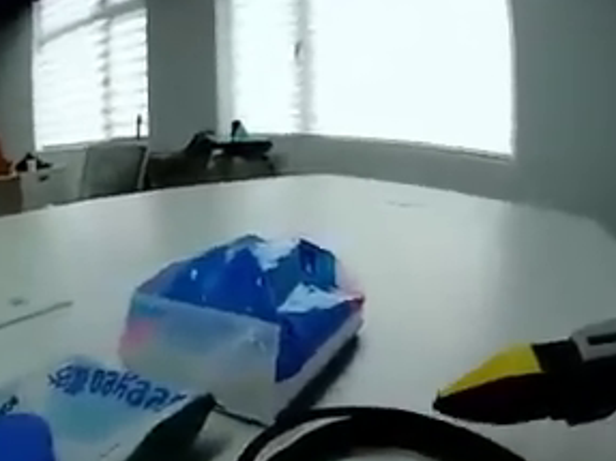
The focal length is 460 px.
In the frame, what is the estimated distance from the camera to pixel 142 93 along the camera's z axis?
3199mm

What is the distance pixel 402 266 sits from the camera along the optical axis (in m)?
0.511

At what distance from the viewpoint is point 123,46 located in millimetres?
3239

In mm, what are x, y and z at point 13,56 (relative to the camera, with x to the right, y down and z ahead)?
(-3020, -2080, 3994)

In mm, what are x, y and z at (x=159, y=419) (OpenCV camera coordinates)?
(-52, 68, 148)

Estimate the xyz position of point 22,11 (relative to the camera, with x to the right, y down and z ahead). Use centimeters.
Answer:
(-283.6, -255.2, 382.8)

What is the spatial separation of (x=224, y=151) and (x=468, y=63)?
1.313 m

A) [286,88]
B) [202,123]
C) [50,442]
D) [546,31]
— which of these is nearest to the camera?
[50,442]

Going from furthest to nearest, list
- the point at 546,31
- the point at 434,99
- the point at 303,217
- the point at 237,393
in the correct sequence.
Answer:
the point at 434,99 > the point at 546,31 > the point at 303,217 > the point at 237,393

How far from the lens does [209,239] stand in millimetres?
588

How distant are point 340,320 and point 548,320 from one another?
0.231 m

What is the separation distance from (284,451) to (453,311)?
0.251 meters

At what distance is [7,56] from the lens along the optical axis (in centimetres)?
405.6

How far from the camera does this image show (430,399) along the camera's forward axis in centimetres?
23.5

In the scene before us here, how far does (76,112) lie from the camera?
364.4cm

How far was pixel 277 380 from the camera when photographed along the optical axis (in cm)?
19.3

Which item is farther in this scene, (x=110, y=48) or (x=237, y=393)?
(x=110, y=48)

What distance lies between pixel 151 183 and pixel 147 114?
0.851 metres

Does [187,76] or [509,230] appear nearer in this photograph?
[509,230]

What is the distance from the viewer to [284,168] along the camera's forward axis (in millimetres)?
2604

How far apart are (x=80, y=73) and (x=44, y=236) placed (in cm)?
364.1

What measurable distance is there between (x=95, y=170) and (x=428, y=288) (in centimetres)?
217.1

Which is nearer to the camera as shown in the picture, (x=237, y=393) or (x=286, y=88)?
(x=237, y=393)
